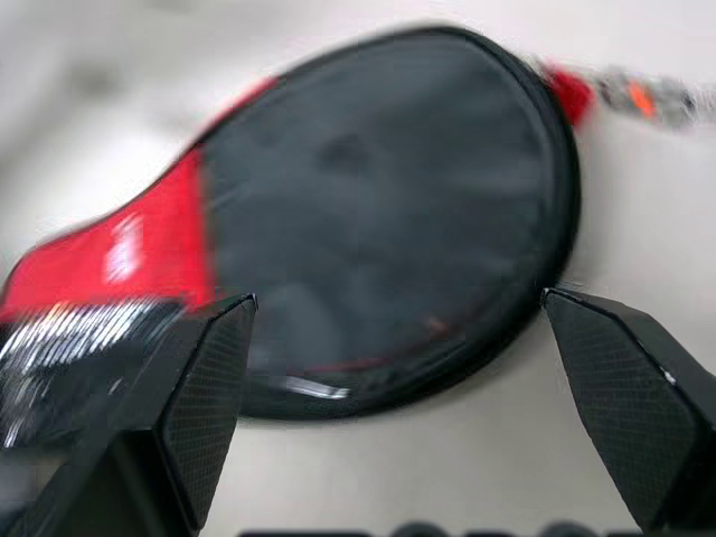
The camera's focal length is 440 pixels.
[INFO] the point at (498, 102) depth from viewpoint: 17.3 centimeters.
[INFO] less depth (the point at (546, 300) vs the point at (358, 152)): The point at (546, 300).
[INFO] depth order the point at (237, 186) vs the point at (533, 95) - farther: The point at (237, 186).
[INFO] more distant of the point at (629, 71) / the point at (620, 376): The point at (629, 71).
